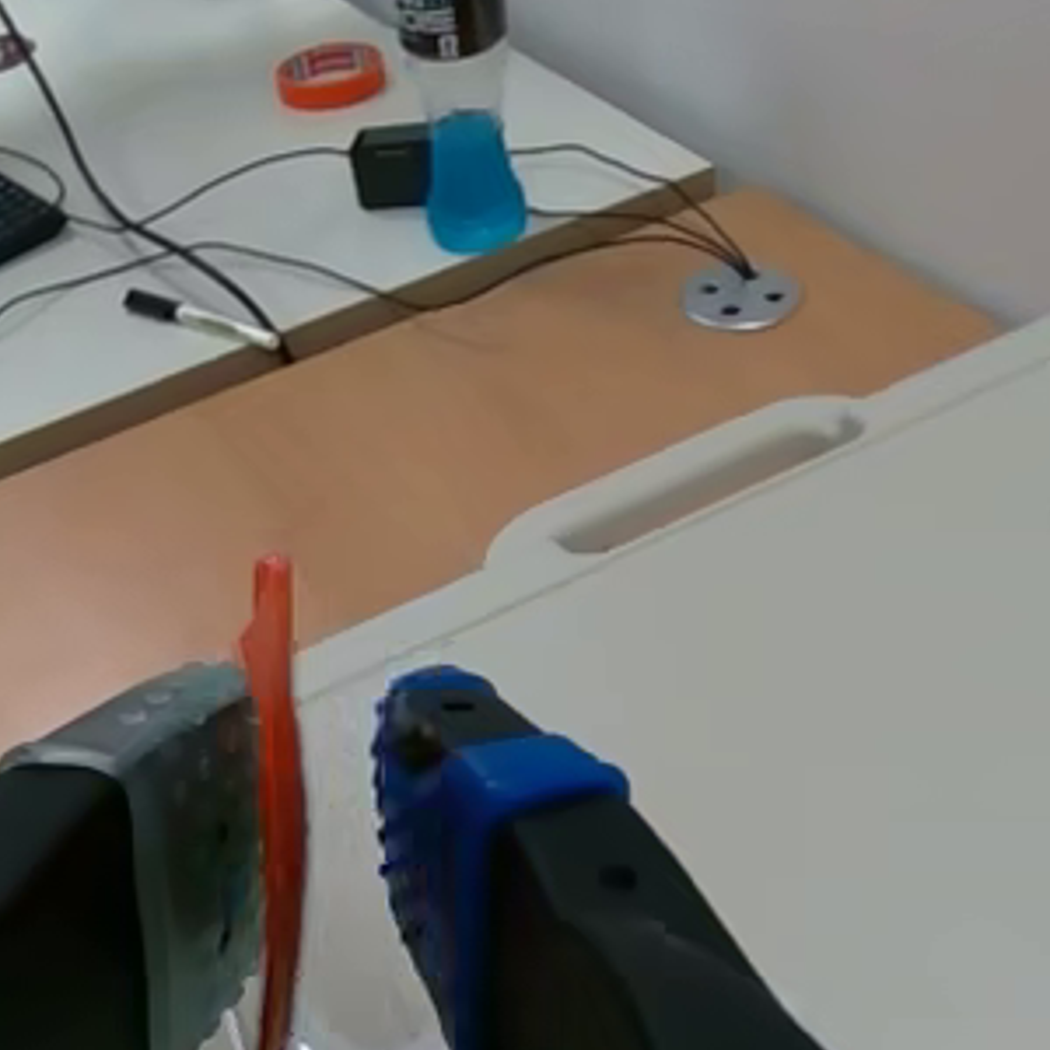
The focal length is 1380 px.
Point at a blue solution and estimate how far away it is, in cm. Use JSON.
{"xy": [477, 204], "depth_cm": 92.5}
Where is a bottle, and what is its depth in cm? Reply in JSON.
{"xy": [453, 15], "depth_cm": 82.0}
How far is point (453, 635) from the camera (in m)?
0.377
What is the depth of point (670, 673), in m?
0.359
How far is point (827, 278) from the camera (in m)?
0.871
